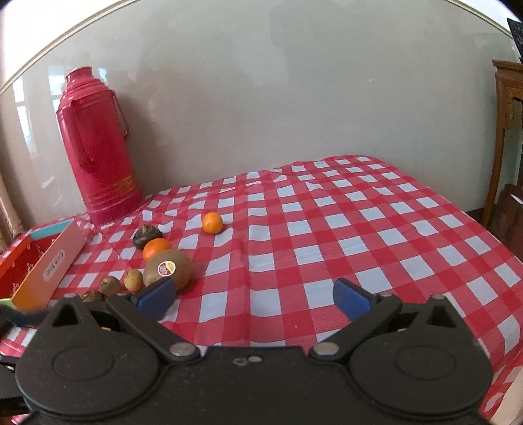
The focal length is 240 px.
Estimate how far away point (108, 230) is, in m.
0.43
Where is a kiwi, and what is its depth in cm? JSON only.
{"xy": [180, 275], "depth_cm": 24.1}
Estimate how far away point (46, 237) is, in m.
0.38
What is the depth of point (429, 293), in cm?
18.1
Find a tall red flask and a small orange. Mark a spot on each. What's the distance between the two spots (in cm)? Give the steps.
Tall red flask: pixel (88, 115), depth ≈ 36.0 cm
Small orange: pixel (211, 223), depth ≈ 33.8 cm
Offset across the image ≈ 33.7 cm
Depth offset = 36.0 − 33.8 = 2.2 cm
Distance = √(offset across the image² + depth offset²) = √(33.7² + 2.2²) = 33.8 cm
